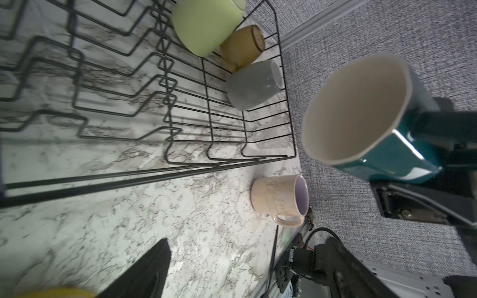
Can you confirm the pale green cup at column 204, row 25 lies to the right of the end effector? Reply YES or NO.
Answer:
NO.
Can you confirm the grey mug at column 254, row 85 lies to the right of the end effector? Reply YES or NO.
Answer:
YES.
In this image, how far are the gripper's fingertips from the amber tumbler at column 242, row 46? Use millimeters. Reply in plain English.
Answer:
Measured at the fingertips, my distance to the amber tumbler at column 242, row 46 is 351 mm.
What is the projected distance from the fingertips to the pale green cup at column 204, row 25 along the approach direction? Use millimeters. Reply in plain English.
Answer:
In the gripper's forward direction, the gap from the tips to the pale green cup at column 204, row 25 measures 249 mm.
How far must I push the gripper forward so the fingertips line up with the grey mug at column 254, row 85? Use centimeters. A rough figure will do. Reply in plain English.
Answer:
Moving straight along its axis, the tool tip reaches the level of the grey mug at column 254, row 85 after 29 cm.
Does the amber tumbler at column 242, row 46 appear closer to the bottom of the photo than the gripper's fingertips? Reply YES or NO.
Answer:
NO.
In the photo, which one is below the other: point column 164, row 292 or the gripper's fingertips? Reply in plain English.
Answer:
In the photo, point column 164, row 292 is below the gripper's fingertips.
